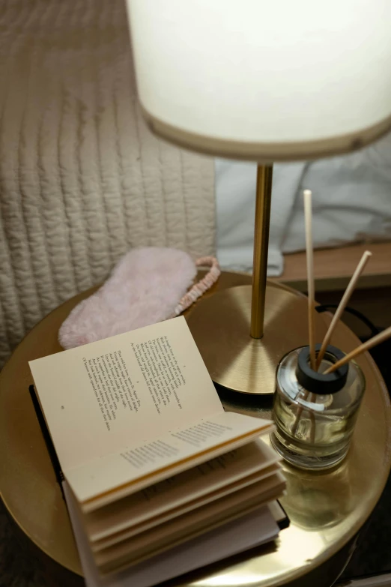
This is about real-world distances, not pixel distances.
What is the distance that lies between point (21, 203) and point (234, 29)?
602mm

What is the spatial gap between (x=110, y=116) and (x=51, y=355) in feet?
1.50

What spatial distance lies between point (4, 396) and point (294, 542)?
371mm

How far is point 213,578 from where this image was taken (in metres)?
0.48

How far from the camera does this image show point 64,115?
2.90 feet

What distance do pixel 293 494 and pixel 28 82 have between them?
810mm

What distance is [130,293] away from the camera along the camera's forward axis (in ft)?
2.47

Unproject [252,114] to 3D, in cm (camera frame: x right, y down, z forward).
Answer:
(4, -12, 36)

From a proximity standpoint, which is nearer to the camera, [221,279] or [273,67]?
[273,67]

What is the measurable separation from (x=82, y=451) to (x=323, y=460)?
243mm

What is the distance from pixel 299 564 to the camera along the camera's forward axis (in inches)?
19.4

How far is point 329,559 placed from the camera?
50cm

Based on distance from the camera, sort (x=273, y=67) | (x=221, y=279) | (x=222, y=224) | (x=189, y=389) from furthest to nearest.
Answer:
(x=222, y=224), (x=221, y=279), (x=189, y=389), (x=273, y=67)

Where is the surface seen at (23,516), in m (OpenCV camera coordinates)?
(-0.17, 0.22, 0.53)

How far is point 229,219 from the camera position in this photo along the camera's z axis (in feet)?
3.07

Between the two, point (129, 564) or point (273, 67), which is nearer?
point (273, 67)

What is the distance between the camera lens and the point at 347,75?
350mm

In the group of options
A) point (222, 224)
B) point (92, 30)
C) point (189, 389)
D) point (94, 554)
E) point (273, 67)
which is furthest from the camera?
point (92, 30)

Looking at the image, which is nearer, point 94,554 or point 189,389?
point 94,554

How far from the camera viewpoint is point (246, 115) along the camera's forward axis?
0.36 metres

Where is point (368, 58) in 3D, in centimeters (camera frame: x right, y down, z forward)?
(11, -15, 35)

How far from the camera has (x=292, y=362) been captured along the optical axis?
55 centimetres

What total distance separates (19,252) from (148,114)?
53cm
